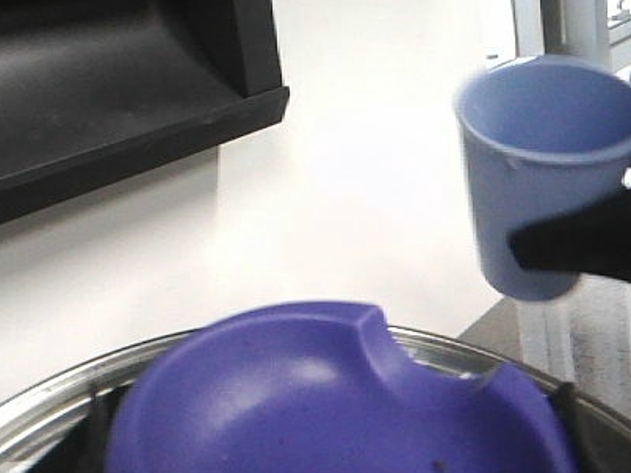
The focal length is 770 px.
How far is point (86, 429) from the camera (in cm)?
9.4
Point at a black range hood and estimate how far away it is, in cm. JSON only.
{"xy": [54, 38], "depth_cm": 42.6}
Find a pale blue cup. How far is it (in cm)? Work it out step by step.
Pixel: (555, 127)
Opposite edges: (480, 261), (579, 60)
Size in the image = √((579 - 480)² + (261 - 60)²) = 224 px
Real size ≈ 11.1 cm
Distance from the camera = focal length · real size / size in the image = 770 · 11.1 / 224 = 38.2 cm
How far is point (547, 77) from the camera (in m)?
0.380
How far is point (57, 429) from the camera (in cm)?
17.0
